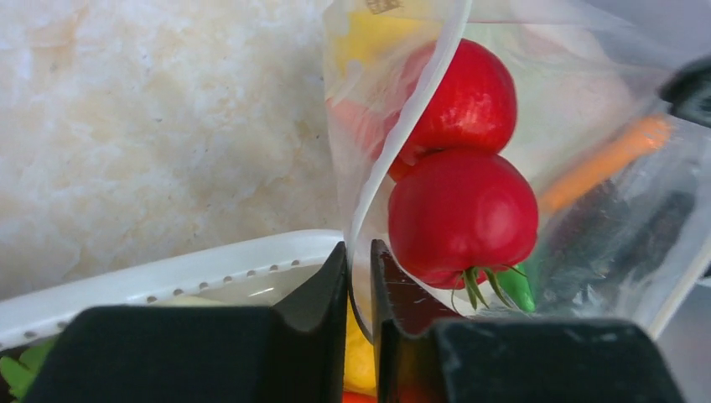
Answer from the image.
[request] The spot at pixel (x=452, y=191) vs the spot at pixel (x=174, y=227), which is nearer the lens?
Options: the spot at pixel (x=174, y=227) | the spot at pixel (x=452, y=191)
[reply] the spot at pixel (x=452, y=191)
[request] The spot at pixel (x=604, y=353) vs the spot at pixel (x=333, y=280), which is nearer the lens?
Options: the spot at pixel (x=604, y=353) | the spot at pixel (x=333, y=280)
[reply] the spot at pixel (x=604, y=353)
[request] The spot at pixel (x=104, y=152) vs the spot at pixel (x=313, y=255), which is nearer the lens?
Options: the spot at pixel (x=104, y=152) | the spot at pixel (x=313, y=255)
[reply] the spot at pixel (x=313, y=255)
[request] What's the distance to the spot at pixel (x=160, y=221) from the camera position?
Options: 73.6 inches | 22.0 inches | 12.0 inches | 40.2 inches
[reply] 12.0 inches
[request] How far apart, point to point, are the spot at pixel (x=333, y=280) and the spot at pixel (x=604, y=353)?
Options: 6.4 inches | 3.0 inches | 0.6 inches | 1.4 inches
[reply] 3.0 inches
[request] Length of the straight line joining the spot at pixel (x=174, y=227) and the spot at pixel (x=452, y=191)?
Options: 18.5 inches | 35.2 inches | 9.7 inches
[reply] 9.7 inches
